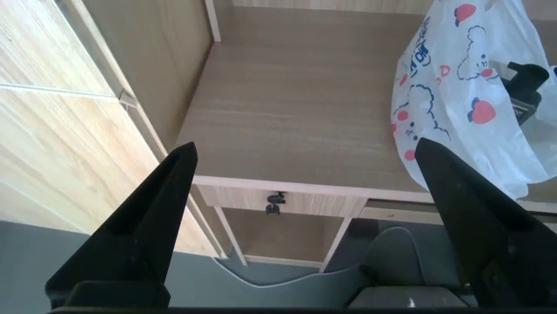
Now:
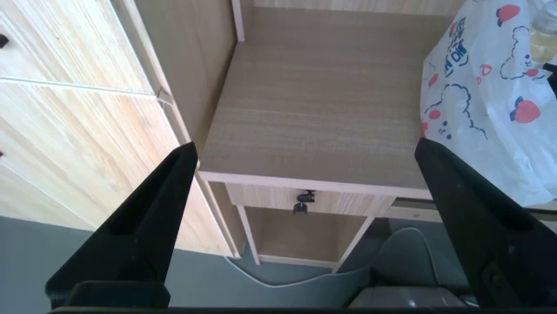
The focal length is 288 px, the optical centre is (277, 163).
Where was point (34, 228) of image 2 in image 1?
[20, 230]
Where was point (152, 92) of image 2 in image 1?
[113, 94]
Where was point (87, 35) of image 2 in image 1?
[39, 37]
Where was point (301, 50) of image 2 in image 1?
[277, 50]
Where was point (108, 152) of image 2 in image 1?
[80, 154]
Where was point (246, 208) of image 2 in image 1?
[223, 209]
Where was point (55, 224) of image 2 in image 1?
[42, 226]
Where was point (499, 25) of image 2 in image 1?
[457, 25]
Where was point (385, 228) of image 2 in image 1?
[371, 228]
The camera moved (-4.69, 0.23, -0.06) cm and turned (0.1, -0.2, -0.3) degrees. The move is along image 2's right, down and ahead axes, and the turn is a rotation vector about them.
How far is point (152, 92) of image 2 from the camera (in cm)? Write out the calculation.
Match in image 1: (113, 94)
Lens distortion: small
With the camera's turn undone = (113, 94) rotated by (-0.1, 0.2, 0.3) degrees = (115, 94)
Disparity in x = 115 - 152 = -37 px
Pixels from centre = 115 - 277 = -162 px
Depth = (focal length * move right - pixels from centre * move ahead) / disparity = (288 * (-4.69) - (-162) * (-0.06)) / (-37) = (-1350.72 - 9.72) / (-37) = -1360.44 / (-37) = 36.8 cm
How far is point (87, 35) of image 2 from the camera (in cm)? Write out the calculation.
Match in image 1: (39, 37)
Lens distortion: small
With the camera's turn undone = (39, 37) rotated by (-0.1, 0.2, 0.3) degrees = (42, 37)
Disparity in x = 42 - 87 = -45 px
Pixels from centre = 42 - 277 = -235 px
Depth = (focal length * move right - pixels from centre * move ahead) / disparity = (288 * (-4.69) - (-235) * (-0.06)) / (-45) = (-1350.72 - 14.1) / (-45) = -1364.82 / (-45) = 30.3 cm
